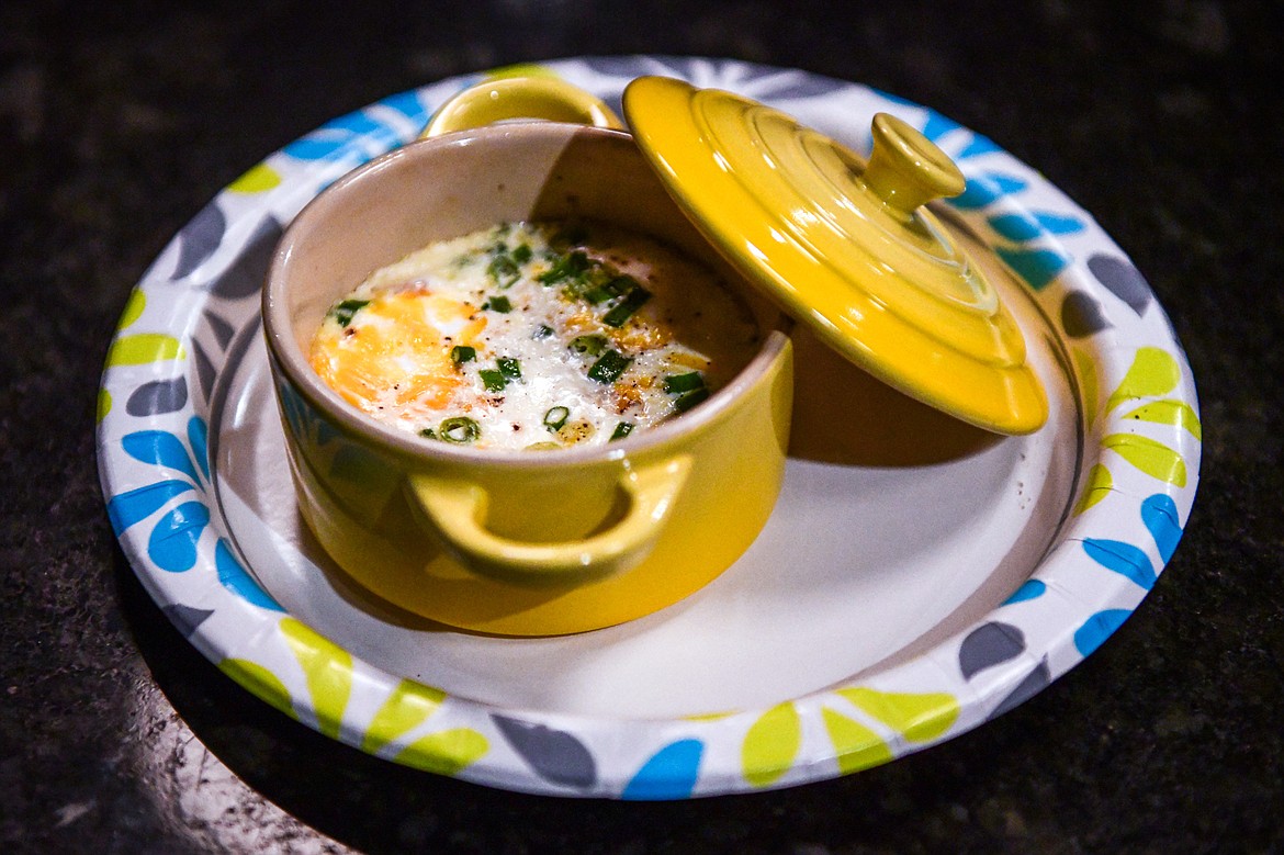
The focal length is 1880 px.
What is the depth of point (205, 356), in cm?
47.1
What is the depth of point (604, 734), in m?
0.386
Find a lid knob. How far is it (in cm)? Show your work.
Pixel: (908, 167)
Opposite edges: (874, 135), (948, 197)
Apparent size = sqrt((948 - 874)^2 + (197 - 135)^2) = 97 px
Physical size: about 2.1 cm
Depth = focal length * physical size / apparent size = 1880 * 2.1 / 97 = 40.7 cm
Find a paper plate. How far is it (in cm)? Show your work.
Pixel: (745, 657)
Opposite edges: (113, 519), (1192, 496)
Apparent size = sqrt((1192 - 113)^2 + (519 - 496)^2) = 1079 px
Physical size: about 24.9 cm
Depth = focal length * physical size / apparent size = 1880 * 24.9 / 1079 = 43.4 cm
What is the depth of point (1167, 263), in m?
0.572
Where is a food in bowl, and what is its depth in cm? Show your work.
Pixel: (537, 337)
Opposite edges: (310, 352), (756, 325)
Apparent size = sqrt((756 - 310)^2 + (352 - 325)^2) = 447 px
Physical size: about 10.7 cm
Depth = focal length * physical size / apparent size = 1880 * 10.7 / 447 = 45.0 cm
